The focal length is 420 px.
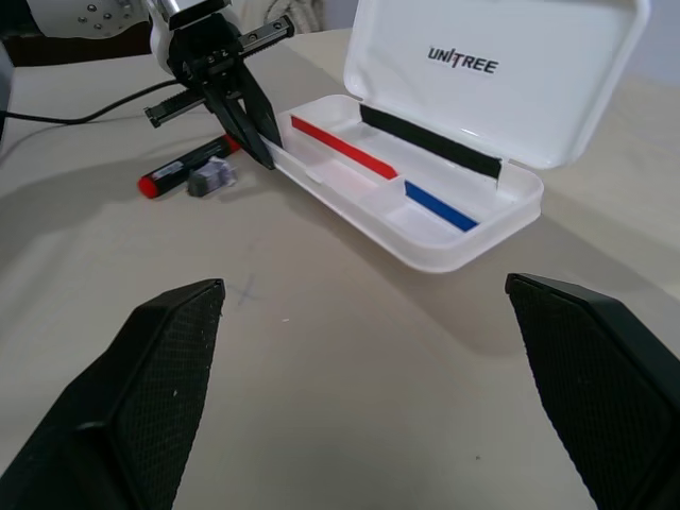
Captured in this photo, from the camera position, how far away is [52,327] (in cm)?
22.9

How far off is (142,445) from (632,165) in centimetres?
45.8

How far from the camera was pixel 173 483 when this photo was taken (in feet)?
0.232

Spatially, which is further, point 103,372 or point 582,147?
point 582,147

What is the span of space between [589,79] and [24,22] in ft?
1.228

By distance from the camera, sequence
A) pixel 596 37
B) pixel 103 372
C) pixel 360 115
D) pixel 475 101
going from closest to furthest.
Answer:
pixel 103 372 → pixel 596 37 → pixel 475 101 → pixel 360 115

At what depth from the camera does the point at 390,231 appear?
0.227 metres

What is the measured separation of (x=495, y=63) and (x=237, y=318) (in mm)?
221

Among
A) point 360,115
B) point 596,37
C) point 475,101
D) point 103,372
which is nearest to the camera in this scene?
point 103,372

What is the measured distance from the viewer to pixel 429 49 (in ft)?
0.989

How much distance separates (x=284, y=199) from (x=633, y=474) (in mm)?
287

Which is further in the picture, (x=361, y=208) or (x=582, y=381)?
(x=361, y=208)

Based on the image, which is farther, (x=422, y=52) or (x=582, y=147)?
(x=422, y=52)

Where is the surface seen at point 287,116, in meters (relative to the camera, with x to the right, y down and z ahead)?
(-0.042, -0.121, 0.366)

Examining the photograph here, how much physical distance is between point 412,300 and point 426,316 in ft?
0.044

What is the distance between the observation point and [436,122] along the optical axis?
1.032 ft

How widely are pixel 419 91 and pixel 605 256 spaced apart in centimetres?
17.7

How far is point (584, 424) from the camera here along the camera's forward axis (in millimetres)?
72

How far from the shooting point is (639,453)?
61 millimetres

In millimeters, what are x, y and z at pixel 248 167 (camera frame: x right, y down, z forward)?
(-74, -74, 358)

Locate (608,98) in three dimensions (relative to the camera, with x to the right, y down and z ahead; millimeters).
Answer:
(147, -84, 224)

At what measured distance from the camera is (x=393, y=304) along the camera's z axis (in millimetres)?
243

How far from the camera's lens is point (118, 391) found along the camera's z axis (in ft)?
0.191
